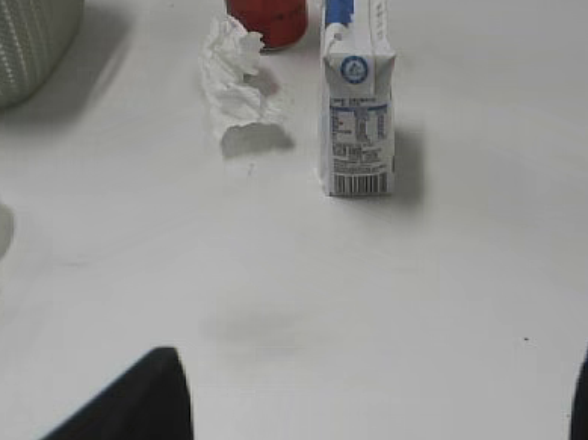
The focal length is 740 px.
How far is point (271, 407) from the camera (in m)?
0.36
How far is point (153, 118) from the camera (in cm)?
47.6
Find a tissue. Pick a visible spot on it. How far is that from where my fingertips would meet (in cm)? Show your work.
Where the fingertips would meet: at (387, 404), depth: about 12.1 cm
Tissue: at (238, 103), depth: about 46.0 cm
Ahead = object depth - fingertip depth = 46.0 - 12.1 = 33.9 cm
Right of the fingertips: about -9.6 cm
Down from the fingertips: about -11.6 cm
Distance = sqrt(ahead^2 + right^2 + down^2) = sqrt(33.9^2 + (-9.6)^2 + (-11.6)^2) = 37.1 cm
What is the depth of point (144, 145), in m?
0.46
